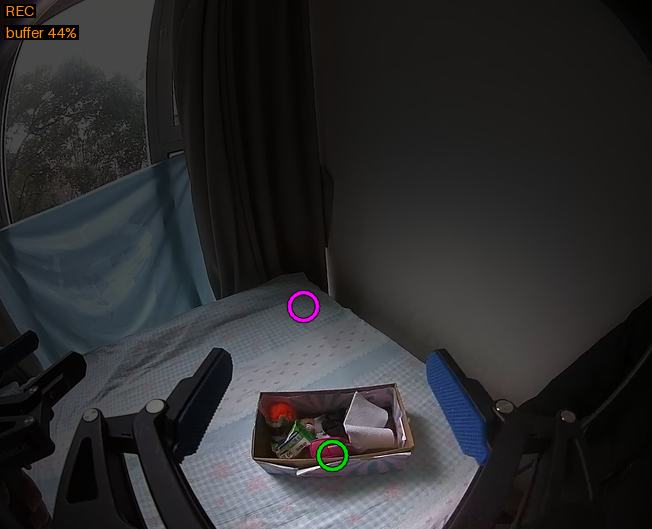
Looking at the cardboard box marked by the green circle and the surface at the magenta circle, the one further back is the surface at the magenta circle.
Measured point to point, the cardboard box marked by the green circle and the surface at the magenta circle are 62.2 centimetres apart.
